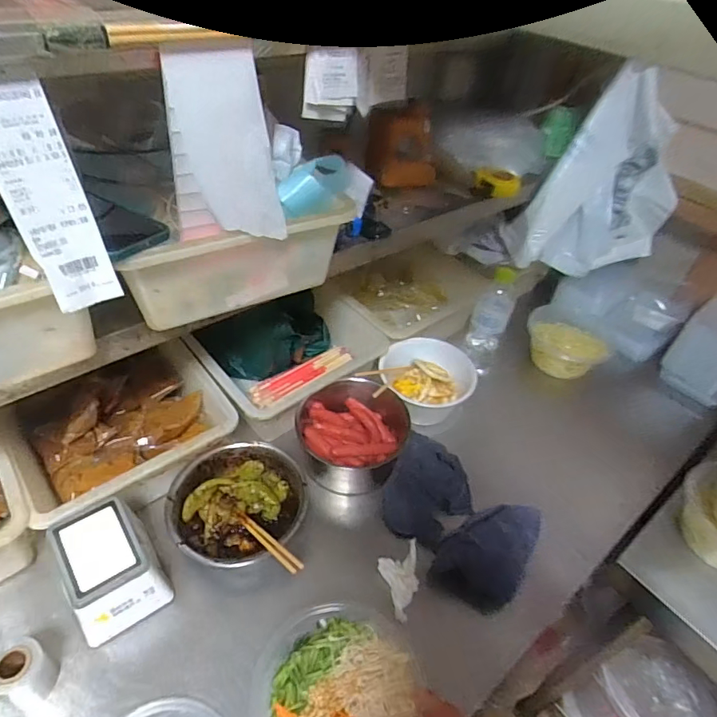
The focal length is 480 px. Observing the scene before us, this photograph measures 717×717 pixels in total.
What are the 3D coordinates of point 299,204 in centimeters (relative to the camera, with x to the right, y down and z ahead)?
(-6.2, -16.3, 50.8)

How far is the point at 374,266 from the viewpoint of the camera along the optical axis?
1092mm

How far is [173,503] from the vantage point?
2.119ft

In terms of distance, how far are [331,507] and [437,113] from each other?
0.926 metres

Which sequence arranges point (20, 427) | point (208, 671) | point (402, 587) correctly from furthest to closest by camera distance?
1. point (20, 427)
2. point (402, 587)
3. point (208, 671)

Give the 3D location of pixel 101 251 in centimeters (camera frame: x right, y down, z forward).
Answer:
(-22.2, -9.2, 41.4)

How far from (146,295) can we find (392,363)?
0.494 m

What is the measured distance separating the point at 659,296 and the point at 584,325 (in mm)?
154

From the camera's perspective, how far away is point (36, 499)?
1.963 feet

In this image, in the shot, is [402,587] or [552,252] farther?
[552,252]

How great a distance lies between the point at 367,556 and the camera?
711 millimetres

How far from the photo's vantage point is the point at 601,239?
968 millimetres

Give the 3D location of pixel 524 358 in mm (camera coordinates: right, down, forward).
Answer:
(353, -1, 1019)

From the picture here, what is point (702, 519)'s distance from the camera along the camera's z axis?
0.703 meters

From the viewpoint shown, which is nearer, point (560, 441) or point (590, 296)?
point (560, 441)

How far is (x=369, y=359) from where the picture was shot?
84.0 centimetres

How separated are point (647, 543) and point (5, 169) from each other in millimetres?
974

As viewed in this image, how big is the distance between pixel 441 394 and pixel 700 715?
2.542 ft

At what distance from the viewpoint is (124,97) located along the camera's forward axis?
56.1 centimetres

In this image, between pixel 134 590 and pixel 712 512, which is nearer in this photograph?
pixel 134 590

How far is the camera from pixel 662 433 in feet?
3.242

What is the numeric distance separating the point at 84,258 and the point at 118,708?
0.487m

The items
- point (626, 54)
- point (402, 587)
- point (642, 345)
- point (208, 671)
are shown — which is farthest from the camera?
point (642, 345)
